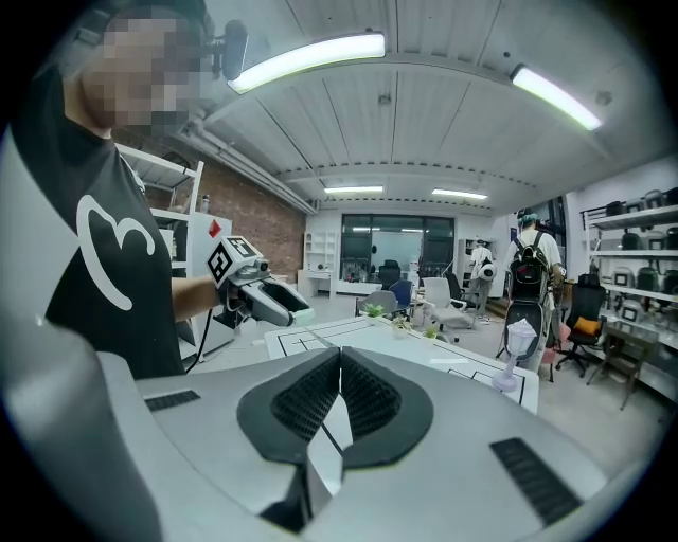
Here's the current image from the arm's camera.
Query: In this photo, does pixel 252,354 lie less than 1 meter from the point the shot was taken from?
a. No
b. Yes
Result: a. No
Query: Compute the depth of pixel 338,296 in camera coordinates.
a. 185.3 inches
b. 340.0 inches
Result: a. 185.3 inches
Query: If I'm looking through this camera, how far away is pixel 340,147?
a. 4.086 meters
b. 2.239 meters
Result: b. 2.239 meters
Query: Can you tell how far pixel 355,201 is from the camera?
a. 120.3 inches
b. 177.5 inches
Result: b. 177.5 inches
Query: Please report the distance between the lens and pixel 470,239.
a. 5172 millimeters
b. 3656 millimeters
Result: b. 3656 millimeters
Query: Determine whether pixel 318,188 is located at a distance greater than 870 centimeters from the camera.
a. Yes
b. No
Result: b. No
